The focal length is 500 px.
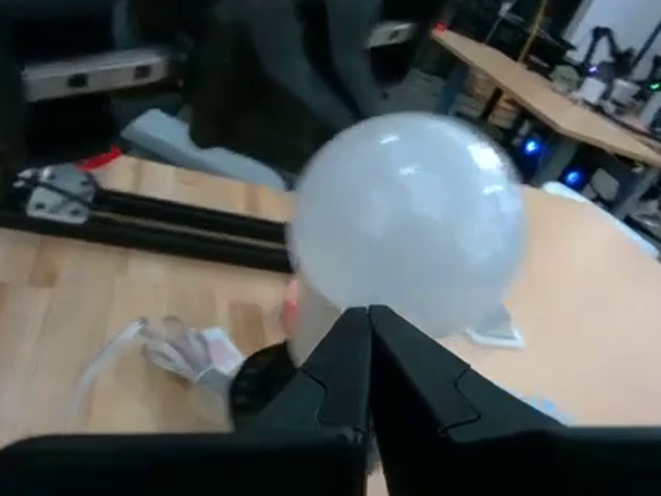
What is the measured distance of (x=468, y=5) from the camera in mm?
3756

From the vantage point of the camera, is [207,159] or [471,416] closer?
[471,416]

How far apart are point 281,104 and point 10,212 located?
40.7 cm

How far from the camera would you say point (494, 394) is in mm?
68

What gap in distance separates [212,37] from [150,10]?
3.8cm

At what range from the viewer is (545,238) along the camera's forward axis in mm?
967

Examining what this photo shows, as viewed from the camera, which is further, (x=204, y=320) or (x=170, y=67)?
(x=204, y=320)

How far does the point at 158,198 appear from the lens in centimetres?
60.0

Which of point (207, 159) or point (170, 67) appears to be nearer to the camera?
point (170, 67)

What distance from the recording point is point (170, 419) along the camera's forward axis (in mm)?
373

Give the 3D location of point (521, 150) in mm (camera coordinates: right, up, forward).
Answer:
(1214, 620, 3193)

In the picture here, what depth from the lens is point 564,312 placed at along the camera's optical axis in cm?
73.4

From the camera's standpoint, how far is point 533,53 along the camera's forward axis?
3501 millimetres

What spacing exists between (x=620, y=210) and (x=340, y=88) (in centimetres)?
331.4

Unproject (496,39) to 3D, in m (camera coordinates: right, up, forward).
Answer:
(1.228, 1.542, 3.691)

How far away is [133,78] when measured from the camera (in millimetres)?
164

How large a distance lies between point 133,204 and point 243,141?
40.0 cm

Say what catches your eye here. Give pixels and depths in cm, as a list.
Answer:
- bulb (410,221): 14.1 cm
